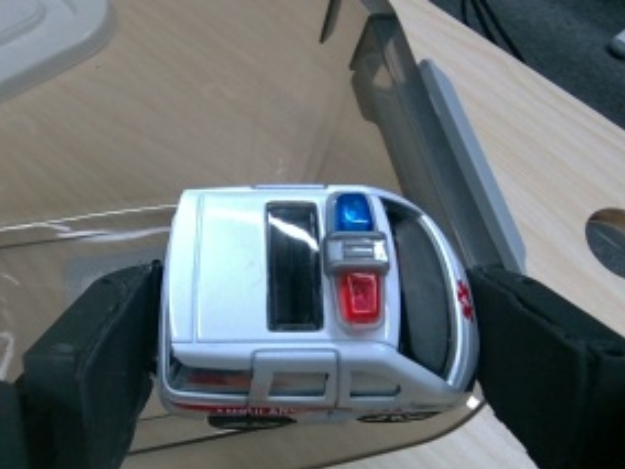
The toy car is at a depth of 8.0 centimetres.
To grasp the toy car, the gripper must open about 5.6 centimetres.
